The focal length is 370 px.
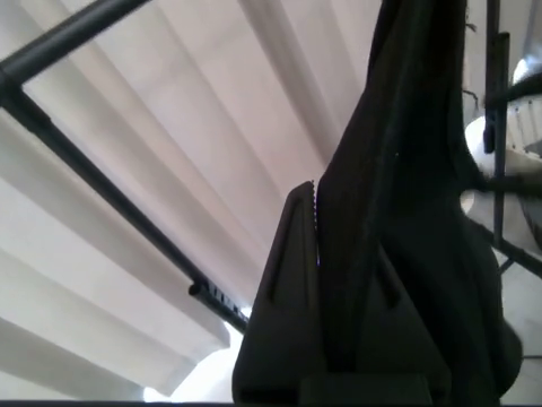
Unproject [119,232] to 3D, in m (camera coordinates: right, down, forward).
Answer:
(-0.405, 0.078, 1.004)

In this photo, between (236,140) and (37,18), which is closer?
(37,18)

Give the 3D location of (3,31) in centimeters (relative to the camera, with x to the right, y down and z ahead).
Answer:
(-50.0, -32.4, 71.0)

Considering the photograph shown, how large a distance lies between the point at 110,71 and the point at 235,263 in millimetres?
695

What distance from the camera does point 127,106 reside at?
874 millimetres

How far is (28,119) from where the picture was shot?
39.4 cm

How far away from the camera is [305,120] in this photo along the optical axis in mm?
1130

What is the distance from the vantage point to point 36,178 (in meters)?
0.825

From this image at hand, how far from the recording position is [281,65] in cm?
101.1

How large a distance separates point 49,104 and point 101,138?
0.408 feet

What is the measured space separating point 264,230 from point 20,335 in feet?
2.361

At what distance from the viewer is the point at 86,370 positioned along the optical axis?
3.626 feet

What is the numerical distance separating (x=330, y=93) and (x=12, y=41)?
2.573 feet

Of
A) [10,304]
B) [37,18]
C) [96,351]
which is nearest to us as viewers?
[37,18]

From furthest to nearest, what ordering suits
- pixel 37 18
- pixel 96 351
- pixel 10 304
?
pixel 96 351 > pixel 10 304 > pixel 37 18

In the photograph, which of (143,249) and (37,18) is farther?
(143,249)

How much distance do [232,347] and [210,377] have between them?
118 millimetres

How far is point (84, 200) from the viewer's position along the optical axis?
0.922 meters

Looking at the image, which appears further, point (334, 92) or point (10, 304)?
point (334, 92)

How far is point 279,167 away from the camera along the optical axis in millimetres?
1153

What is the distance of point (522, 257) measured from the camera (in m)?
1.076

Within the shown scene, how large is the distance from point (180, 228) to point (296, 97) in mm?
512

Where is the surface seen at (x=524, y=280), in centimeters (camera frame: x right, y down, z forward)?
(75.0, 22.9, 104.2)
